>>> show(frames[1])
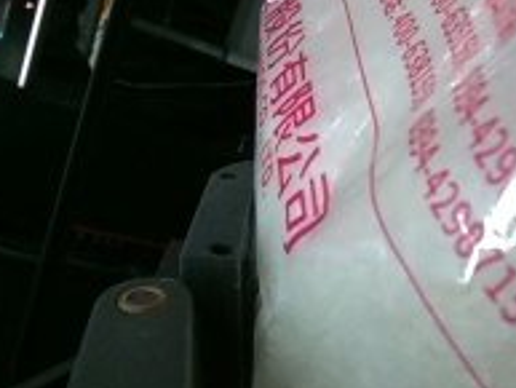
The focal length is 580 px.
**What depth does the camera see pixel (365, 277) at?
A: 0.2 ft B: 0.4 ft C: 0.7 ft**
A

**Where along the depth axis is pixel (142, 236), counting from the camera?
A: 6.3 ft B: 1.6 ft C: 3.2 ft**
A

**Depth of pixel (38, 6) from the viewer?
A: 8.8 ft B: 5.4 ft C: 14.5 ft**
B

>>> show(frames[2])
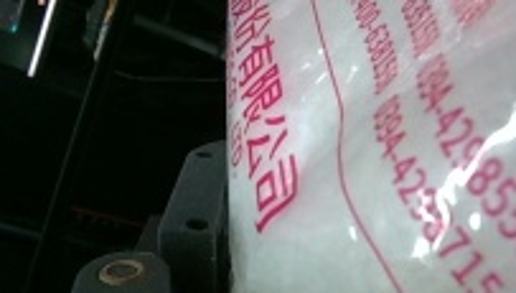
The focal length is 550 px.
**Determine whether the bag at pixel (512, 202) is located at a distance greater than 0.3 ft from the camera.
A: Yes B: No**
B

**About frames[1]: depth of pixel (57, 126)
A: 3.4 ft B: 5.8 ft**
B

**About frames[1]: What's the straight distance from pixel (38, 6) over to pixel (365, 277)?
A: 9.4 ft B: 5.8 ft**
B

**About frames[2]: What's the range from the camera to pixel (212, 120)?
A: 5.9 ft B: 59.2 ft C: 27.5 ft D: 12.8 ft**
A

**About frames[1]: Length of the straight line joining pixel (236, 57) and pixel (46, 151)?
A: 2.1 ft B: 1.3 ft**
A

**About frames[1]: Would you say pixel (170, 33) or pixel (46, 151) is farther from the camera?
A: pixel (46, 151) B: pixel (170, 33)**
A

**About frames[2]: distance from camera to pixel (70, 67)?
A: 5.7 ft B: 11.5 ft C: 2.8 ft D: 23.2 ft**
A

